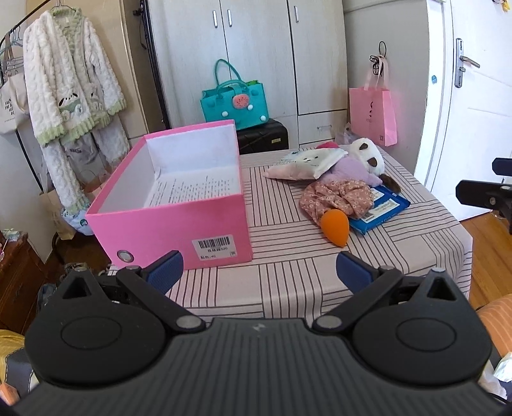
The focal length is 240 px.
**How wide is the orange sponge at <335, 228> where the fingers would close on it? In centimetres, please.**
4.8 cm

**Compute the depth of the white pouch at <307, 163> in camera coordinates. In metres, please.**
About 0.411 m from the camera.

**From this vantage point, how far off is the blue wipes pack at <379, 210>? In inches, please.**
About 13.6 in from the camera.

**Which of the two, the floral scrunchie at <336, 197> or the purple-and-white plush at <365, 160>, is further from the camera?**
Farther: the purple-and-white plush

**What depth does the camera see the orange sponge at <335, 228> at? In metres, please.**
Its depth is about 0.308 m.

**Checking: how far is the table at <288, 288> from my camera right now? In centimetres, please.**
Estimated at 26.9 cm.

